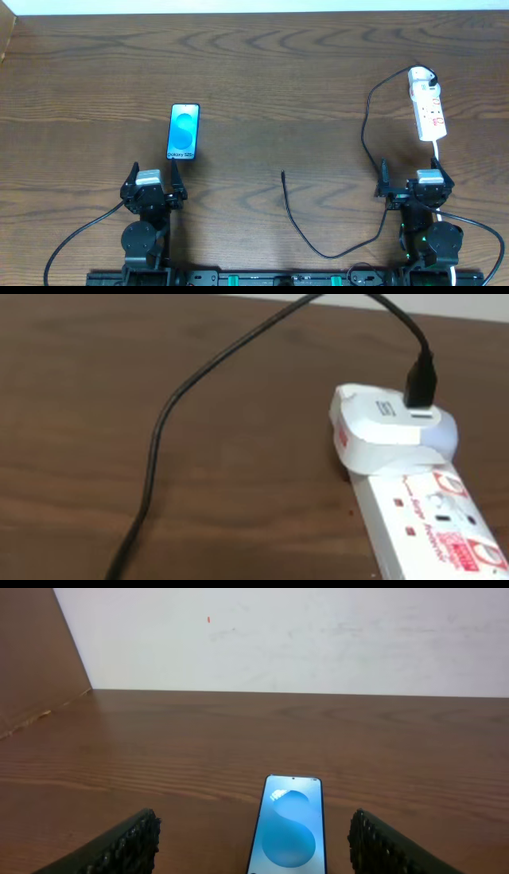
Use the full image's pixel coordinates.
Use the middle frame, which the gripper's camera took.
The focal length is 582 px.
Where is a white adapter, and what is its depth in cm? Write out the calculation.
Pixel: (387, 418)
Edges: (377, 565), (489, 526)
Size in the image = √((489 − 377)² + (565 − 526)²) = 119 px
True size ≈ 6.7 cm
Depth = focal length × true size ÷ size in the image = 582 × 6.7 ÷ 119 = 32.8 cm
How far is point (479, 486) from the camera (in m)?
0.389
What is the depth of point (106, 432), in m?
0.399
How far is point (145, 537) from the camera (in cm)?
32.3
